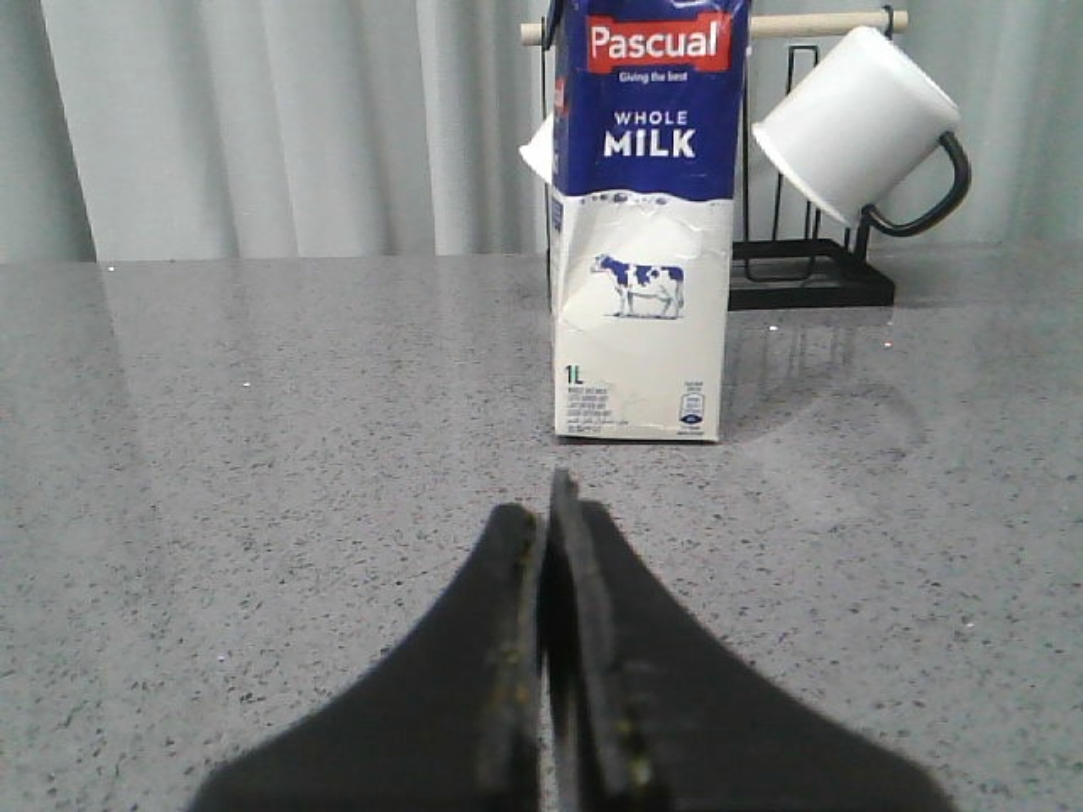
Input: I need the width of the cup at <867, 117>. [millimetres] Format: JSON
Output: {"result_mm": 117}
